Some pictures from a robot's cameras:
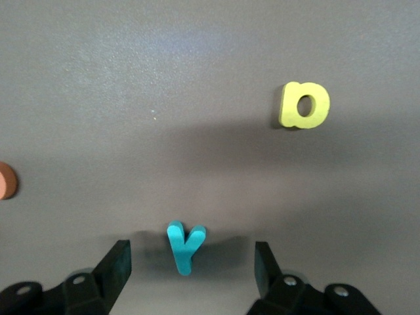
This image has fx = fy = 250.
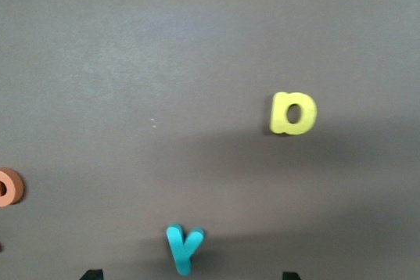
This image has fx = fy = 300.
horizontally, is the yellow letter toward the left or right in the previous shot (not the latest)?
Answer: Right
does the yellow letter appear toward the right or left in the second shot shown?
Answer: Right
